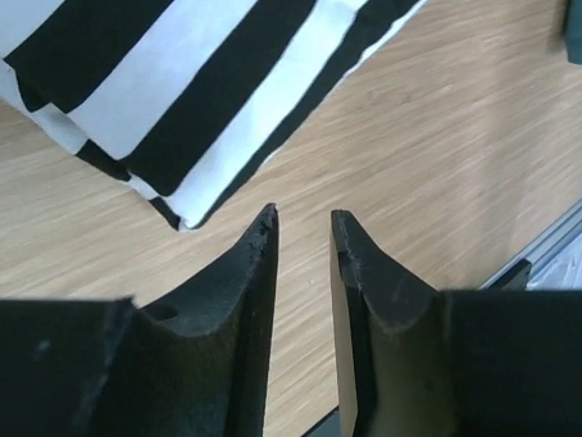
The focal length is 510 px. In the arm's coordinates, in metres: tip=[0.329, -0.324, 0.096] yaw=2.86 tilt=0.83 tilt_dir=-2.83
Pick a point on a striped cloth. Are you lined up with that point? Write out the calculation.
Striped cloth: pixel (164, 0)
Where the gripper would land, going straight down: (231, 171)
Offset right in the picture ≈ -0.012 m
Offset up in the picture ≈ 0.057 m
Picture right, in the arm's axes = (cos(yaw), sin(yaw)) = (cos(2.86), sin(2.86)) = (-0.961, 0.278)
Picture up, in the arm's axes = (-sin(yaw), cos(yaw)) = (-0.278, -0.961)
Move = offset right * picture right + offset up * picture up = -0.012 * (-0.961, 0.278) + 0.057 * (-0.278, -0.961) = (-0.004, -0.058) m
Goal = tip + move = (0.329, -0.324) + (-0.004, -0.058) = (0.325, -0.382) m
Distance to move = sqrt((-0.004)^2 + (-0.058)^2) = 0.058 m
Lined up (within 0.02 m)? 0.058 >= 0.02, so no
